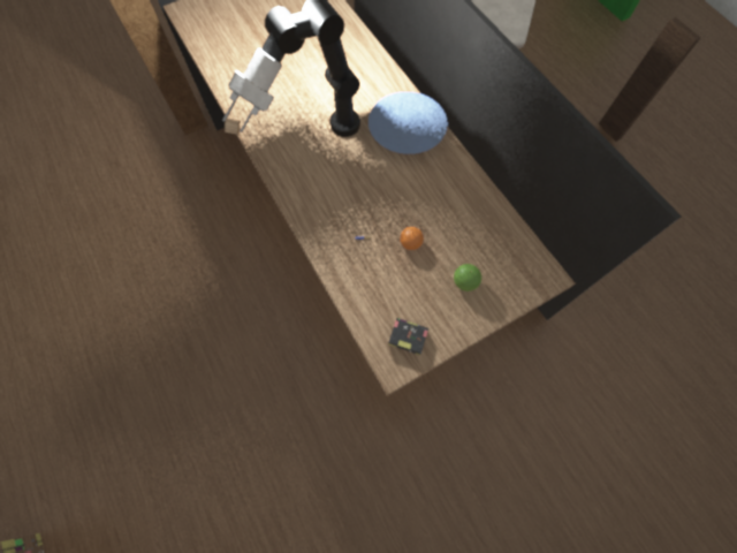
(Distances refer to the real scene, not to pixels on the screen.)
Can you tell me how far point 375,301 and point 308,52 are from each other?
974 millimetres

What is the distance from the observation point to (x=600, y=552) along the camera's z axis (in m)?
1.561

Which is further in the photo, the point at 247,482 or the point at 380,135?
the point at 247,482

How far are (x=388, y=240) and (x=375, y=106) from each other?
1.600ft

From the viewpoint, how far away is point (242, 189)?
214.6 centimetres

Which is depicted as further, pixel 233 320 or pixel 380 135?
pixel 233 320

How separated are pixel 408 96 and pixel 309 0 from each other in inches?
19.90

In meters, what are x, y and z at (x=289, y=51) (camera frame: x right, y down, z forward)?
(-0.200, -0.572, 1.113)

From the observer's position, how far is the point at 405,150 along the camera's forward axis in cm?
138.6

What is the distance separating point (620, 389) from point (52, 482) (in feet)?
7.323

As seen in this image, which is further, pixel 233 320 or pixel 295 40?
pixel 233 320

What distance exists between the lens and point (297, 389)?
177.6 cm

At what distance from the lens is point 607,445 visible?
5.573ft

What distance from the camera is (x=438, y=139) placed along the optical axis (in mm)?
1398

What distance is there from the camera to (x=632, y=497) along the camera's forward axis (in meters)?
1.629

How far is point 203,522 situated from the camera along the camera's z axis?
1.592m

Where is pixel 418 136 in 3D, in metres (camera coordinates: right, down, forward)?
(0.163, -0.454, 1.422)
